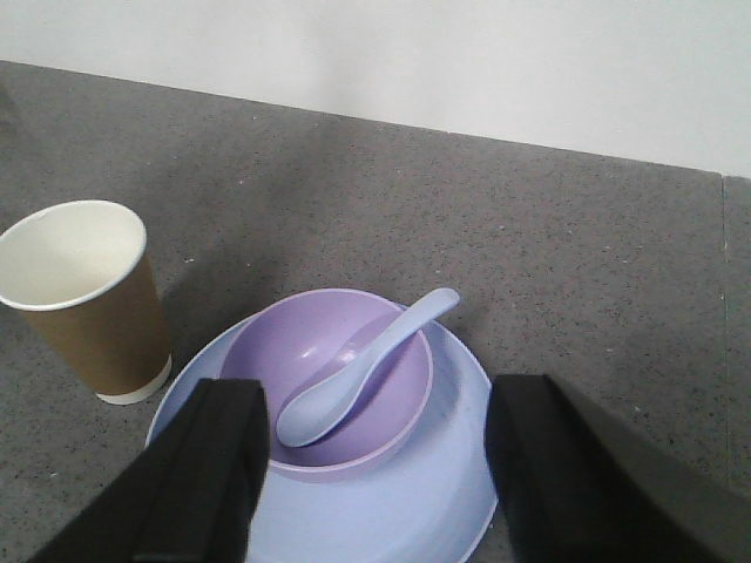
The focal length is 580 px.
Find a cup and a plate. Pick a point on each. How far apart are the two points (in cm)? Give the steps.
Cup: pixel (82, 298), depth ≈ 33.6 cm
Plate: pixel (387, 504), depth ≈ 35.2 cm
Gap in the image plane ≈ 21.6 cm
Depth gap = 35.2 − 33.6 = 1.6 cm
Straight-line distance = √(gap in the image plane² + depth gap²) = √(21.6² + 1.6²) = 21.7 cm
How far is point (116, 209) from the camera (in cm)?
37.4
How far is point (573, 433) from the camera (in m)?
0.095
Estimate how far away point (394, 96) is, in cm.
64.9
